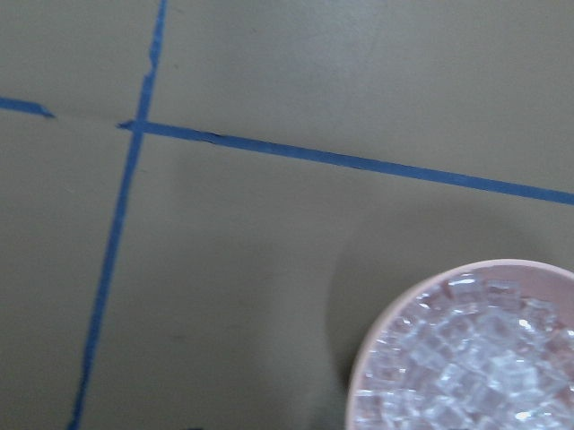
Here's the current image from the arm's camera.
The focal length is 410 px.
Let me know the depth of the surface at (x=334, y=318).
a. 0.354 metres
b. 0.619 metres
a
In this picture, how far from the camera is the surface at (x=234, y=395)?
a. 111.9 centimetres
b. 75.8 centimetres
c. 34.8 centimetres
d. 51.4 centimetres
c
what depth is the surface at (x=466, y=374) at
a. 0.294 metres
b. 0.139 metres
a
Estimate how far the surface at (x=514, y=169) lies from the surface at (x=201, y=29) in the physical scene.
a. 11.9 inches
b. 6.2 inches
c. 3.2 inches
a
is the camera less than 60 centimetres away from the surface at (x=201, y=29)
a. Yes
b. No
a
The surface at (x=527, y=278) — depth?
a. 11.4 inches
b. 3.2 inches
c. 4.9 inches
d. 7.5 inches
a
